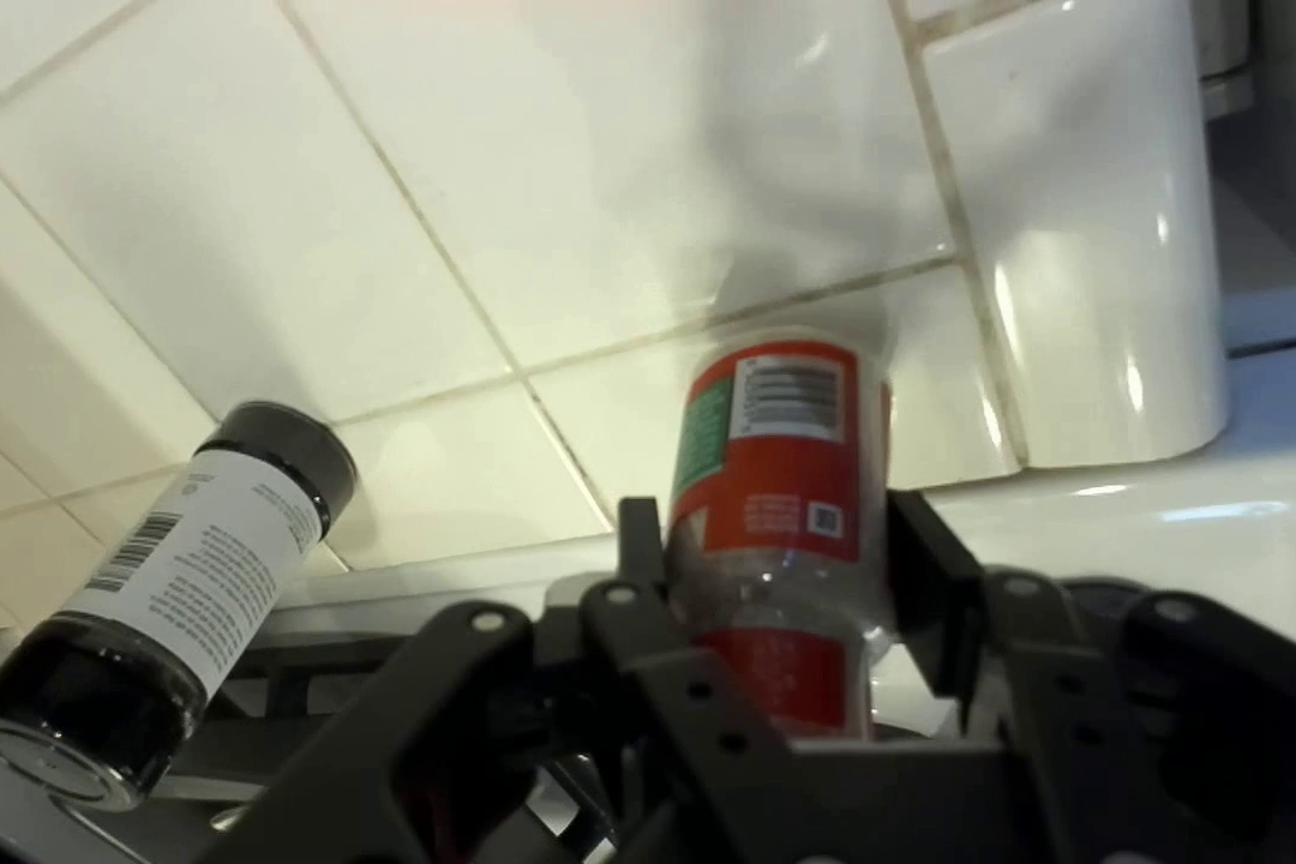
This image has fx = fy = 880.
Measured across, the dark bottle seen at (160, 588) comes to 4 cm.
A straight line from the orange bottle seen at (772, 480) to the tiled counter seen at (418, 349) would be 13 cm long.
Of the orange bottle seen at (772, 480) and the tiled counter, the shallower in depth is the orange bottle.
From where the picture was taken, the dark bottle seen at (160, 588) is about 22 cm away.
